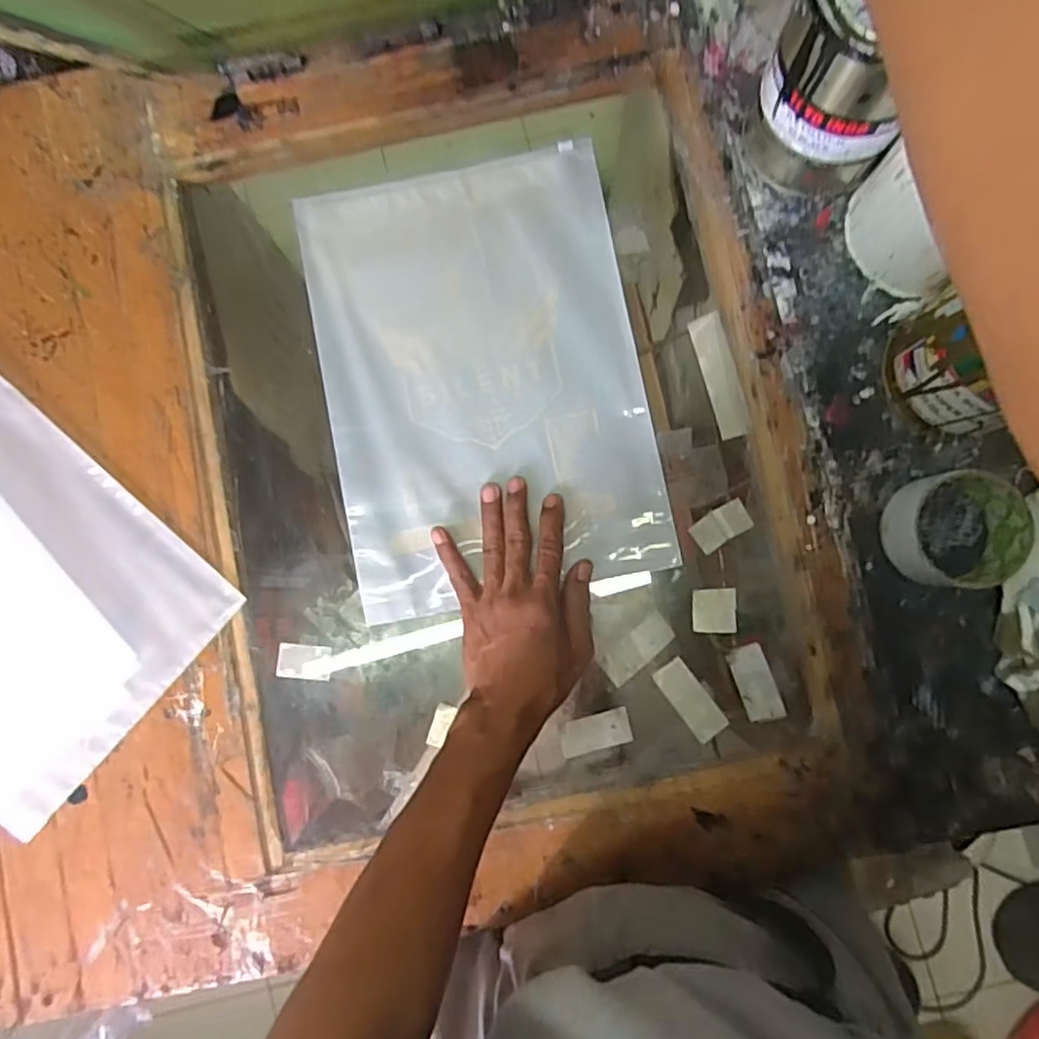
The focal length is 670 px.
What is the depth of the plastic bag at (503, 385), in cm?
53.8
